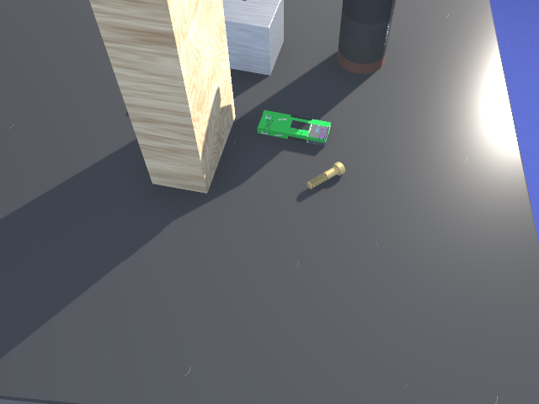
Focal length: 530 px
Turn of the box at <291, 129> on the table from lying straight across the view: 15°
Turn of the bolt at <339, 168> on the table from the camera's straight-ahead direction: 58°
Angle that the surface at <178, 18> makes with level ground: 90°
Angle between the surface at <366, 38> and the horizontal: 90°
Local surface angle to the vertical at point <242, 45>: 0°
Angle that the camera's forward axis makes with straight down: 35°
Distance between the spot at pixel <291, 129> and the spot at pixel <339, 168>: 6.9 centimeters
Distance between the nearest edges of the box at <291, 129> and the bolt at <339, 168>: 2.9 centimeters
